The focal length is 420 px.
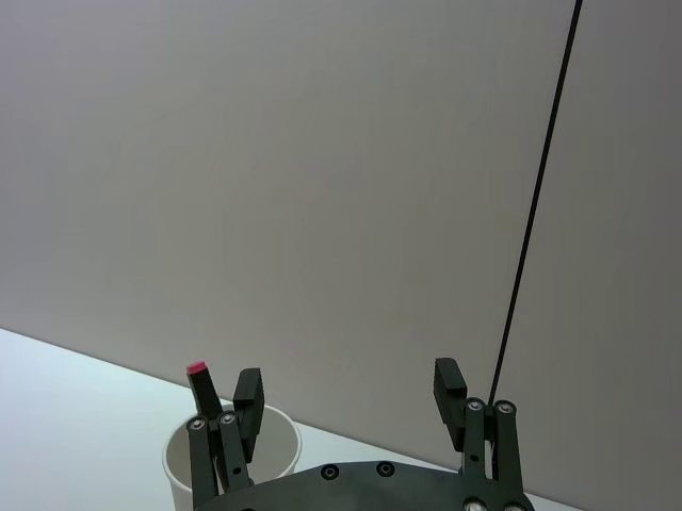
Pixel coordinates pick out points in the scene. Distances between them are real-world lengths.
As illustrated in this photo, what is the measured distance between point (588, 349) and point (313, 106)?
0.312 meters

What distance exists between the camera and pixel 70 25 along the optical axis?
441 mm

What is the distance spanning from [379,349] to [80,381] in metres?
0.367

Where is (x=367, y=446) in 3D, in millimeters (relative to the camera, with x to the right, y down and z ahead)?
(30, 201, 441)

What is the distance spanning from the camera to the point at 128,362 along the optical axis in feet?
1.757

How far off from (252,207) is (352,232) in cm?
10.7

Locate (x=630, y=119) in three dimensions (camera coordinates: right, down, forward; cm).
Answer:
(20.7, -9.7, 29.5)

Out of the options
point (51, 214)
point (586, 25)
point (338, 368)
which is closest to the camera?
point (586, 25)

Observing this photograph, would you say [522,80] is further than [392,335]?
No

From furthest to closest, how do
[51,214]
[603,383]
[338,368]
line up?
[51,214]
[338,368]
[603,383]

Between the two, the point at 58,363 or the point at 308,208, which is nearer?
the point at 308,208

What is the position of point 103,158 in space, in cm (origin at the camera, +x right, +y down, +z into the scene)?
(-26.5, -11.1, 47.0)

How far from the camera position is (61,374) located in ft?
1.675

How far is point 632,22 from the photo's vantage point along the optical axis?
28.1cm

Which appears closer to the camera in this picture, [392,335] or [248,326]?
[392,335]

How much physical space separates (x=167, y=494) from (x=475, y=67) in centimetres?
44.4

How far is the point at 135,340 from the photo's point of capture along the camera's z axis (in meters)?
0.523

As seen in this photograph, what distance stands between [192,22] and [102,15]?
0.111 meters

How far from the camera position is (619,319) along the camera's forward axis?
0.329 metres

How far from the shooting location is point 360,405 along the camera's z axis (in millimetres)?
435

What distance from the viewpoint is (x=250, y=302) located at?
0.450 m

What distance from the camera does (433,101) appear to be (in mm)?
338

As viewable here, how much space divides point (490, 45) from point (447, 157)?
0.087m
